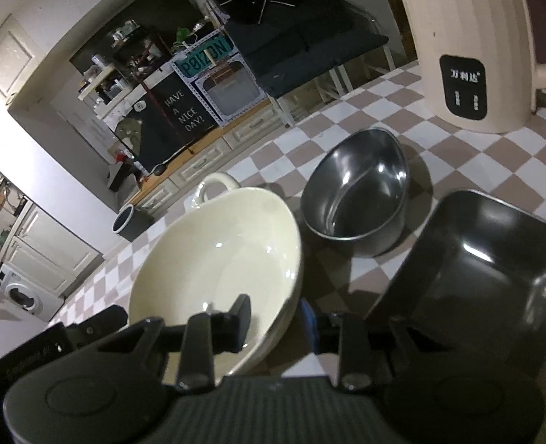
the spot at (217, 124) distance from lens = 181.9 cm
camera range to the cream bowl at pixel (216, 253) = 27.7 cm
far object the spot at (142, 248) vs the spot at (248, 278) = the spot at (142, 248)
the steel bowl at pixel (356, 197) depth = 24.1 cm
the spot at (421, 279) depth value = 15.7 cm
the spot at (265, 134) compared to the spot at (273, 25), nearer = the spot at (273, 25)
